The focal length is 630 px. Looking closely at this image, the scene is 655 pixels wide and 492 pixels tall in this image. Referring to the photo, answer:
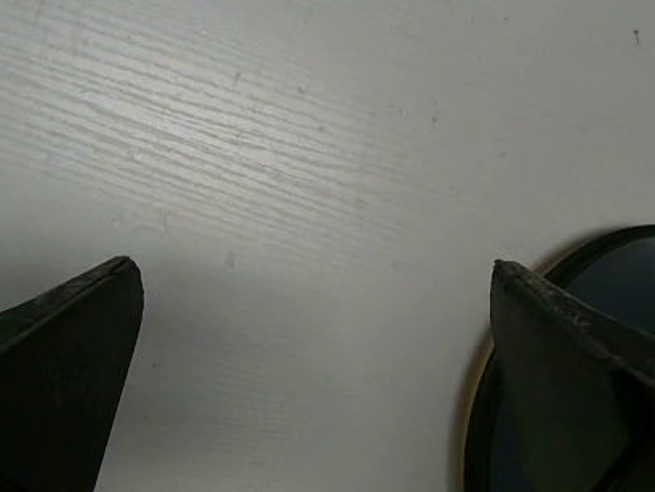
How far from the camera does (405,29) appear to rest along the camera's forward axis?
11.41 inches

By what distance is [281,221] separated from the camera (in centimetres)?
27.7

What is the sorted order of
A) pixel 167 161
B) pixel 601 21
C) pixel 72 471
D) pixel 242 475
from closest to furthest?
pixel 72 471, pixel 167 161, pixel 242 475, pixel 601 21

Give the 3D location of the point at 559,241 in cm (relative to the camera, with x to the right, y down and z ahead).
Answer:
(12.4, -0.3, 33.2)

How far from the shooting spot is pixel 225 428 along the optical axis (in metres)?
0.28

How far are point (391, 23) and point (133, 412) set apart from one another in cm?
20.5

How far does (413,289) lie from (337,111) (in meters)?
0.09

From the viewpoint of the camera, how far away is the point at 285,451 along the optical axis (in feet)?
0.94

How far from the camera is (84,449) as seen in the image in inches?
4.70

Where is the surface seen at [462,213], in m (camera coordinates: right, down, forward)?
(0.066, -0.016, 0.309)

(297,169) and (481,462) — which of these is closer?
(297,169)

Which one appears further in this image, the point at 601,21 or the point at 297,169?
the point at 601,21

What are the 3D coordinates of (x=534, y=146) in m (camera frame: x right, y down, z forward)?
(0.107, -0.052, 0.322)

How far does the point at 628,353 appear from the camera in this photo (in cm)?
8.9

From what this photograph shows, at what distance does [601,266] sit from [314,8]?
185mm

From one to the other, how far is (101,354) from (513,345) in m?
0.08

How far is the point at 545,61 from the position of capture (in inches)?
12.59

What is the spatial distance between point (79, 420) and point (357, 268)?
0.19m

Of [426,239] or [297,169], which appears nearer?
[297,169]

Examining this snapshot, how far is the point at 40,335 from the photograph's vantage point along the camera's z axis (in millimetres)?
101

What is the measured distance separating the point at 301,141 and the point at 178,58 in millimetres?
63

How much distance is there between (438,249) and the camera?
1.005 feet

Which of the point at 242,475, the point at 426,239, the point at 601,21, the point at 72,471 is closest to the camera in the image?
the point at 72,471
